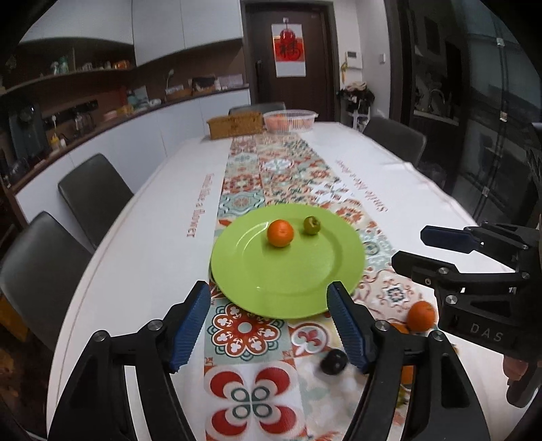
Input: distance the spot at pixel [292, 123] and the plate @ [287, 285]
Output: 82.1 cm.
Input: Estimate how far from the lens the plate @ [287, 285] is.
Output: 26.2 cm.
Input: Of the spot at pixel [292, 348] and the spot at pixel [162, 157], which has the smaller depth?
Output: The spot at pixel [292, 348].
Input: Is distance camera to the spot at pixel [150, 138] smaller than 100 cm? (Y/N)
Output: N.
Input: Roughly how far is the spot at pixel [292, 348] from the spot at pixel [162, 157] in the actual scene?
Output: 194.6 cm.
Input: i need the depth for the spot at pixel [329, 100]
Output: 200.9 cm.
